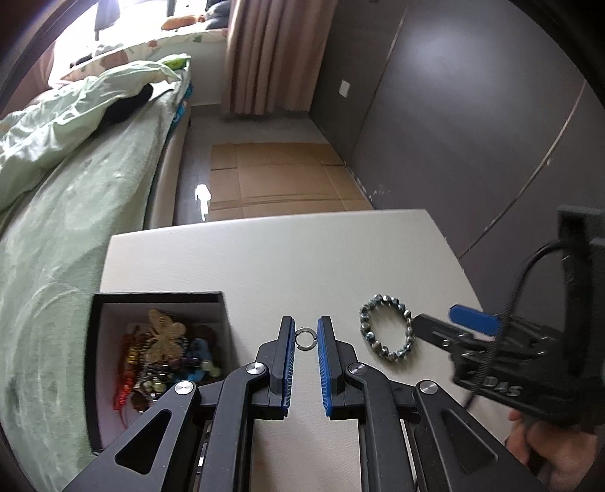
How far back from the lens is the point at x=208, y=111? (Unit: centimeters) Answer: 119.0 cm, roughly.
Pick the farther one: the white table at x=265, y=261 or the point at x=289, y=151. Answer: The point at x=289, y=151.
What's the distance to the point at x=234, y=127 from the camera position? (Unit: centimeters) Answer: Its depth is about 118.0 cm.
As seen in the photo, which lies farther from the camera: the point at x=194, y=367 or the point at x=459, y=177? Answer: The point at x=459, y=177 lies farther out.
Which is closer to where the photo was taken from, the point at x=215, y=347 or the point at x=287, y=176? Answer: Looks like the point at x=215, y=347.
